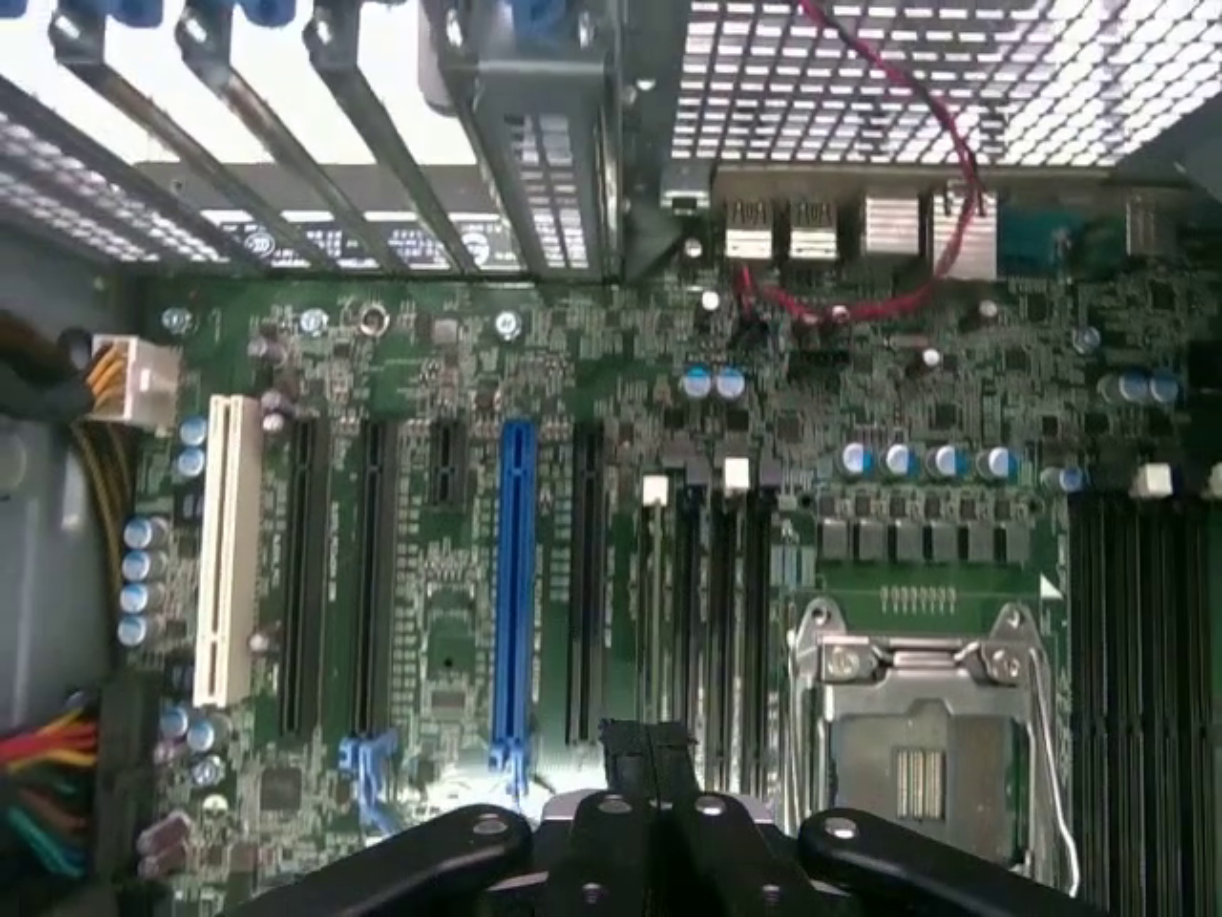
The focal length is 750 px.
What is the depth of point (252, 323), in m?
0.225
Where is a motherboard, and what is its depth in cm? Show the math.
Location: (531, 514)
Opposite edges: (131, 599), (1070, 570)
Size in pixels = √((1070 - 131)² + (599 - 570)²) = 939 px
Real size ≈ 27.0 cm
Depth = focal length · real size / size in pixels = 750 · 27.0 / 939 = 21.6 cm
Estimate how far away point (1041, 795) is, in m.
0.210
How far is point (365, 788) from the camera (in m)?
0.202
